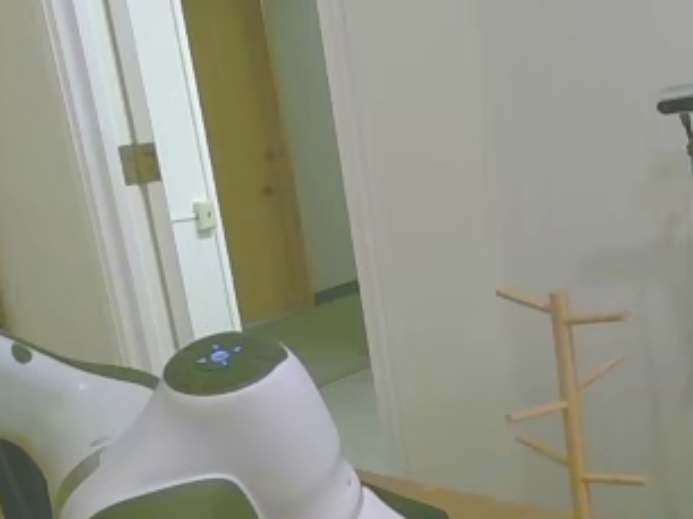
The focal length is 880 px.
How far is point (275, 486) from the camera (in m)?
0.520
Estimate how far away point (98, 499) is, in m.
0.492
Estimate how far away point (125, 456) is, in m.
0.500
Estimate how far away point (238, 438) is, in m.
0.499
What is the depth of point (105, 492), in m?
0.492
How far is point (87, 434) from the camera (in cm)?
54.4
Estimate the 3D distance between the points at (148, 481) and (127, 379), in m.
0.124
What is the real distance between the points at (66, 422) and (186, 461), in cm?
11.7
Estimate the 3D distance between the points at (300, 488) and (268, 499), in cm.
2.0
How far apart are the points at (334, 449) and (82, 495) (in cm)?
14.7
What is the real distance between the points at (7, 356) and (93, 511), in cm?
12.0
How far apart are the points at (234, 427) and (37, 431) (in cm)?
16.0
